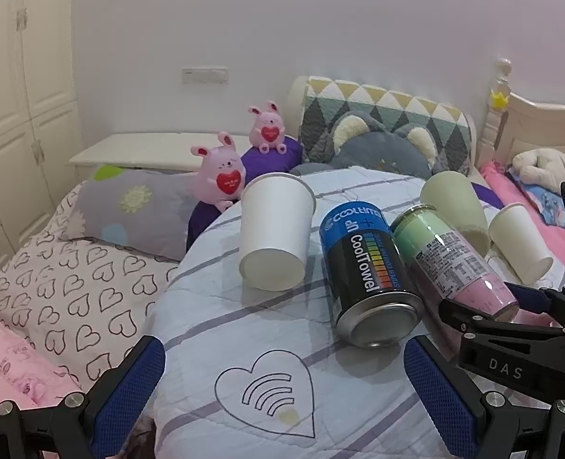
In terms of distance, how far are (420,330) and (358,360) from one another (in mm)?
65

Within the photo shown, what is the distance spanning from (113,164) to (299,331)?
123.0 cm

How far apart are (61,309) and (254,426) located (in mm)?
839

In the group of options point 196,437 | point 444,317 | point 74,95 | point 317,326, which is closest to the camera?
point 196,437

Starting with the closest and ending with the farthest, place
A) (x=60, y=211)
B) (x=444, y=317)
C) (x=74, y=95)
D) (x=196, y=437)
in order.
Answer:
(x=196, y=437) → (x=444, y=317) → (x=60, y=211) → (x=74, y=95)

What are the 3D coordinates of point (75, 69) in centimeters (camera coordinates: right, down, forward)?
(-126.5, -102.8, 124.4)

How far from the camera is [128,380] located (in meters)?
0.075

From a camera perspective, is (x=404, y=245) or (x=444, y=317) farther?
(x=404, y=245)

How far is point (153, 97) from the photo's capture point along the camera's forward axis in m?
1.306

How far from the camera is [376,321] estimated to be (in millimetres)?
174

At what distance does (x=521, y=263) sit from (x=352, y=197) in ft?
0.792

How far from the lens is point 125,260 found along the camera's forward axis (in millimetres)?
856

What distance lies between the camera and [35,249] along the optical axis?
85.9cm

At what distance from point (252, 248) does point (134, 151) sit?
125.5 centimetres

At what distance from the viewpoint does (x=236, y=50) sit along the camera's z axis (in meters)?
1.098

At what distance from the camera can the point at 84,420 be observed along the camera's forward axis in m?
0.053

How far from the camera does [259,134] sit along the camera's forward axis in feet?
2.854

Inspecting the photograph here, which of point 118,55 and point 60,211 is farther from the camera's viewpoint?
point 118,55

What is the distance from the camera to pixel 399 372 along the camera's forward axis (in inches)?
7.05

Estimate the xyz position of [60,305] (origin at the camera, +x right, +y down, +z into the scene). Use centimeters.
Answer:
(-68.3, 21.6, 67.6)

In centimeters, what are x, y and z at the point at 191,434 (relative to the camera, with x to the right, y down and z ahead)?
(-5.6, 12.3, 13.8)

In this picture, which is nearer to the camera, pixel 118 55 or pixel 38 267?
pixel 38 267

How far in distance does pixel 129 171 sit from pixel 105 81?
787 mm
